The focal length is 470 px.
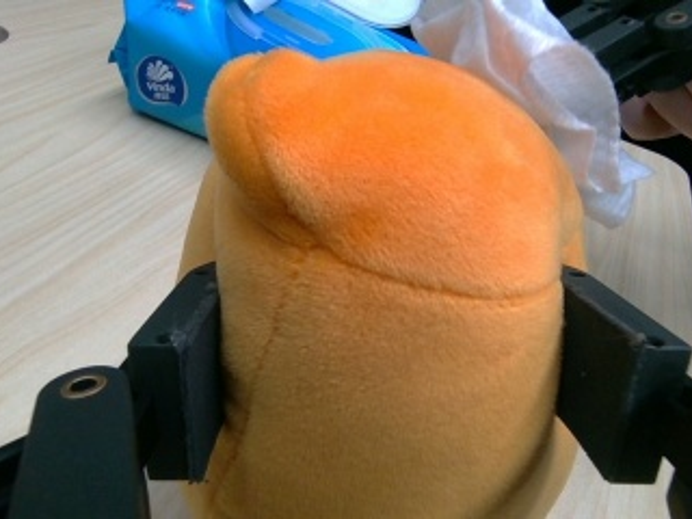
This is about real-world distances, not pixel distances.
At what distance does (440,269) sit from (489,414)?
23 mm

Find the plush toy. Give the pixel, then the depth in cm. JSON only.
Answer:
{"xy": [386, 293], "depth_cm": 6.2}

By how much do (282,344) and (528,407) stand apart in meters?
0.04

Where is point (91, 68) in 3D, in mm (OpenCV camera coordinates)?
(-180, -135, 328)

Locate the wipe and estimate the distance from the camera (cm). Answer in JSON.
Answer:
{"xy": [543, 87], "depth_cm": 9.1}

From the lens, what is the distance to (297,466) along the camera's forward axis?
0.227 feet

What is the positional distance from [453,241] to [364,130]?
19 millimetres

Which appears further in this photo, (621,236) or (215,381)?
(621,236)

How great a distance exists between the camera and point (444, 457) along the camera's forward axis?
6.5 centimetres

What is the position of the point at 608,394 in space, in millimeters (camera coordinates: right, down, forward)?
(39, 20, 69)

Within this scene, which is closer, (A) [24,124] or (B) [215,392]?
(B) [215,392]

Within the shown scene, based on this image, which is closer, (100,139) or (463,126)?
(463,126)

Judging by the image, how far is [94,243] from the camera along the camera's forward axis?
216 millimetres

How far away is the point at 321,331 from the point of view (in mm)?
64

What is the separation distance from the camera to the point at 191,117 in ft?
0.90

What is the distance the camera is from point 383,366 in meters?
0.06

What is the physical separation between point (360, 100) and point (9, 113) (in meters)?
0.29

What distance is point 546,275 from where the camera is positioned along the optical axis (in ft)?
0.23

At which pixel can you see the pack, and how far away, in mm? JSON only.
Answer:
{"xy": [197, 59], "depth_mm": 252}

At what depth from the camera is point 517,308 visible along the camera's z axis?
65mm
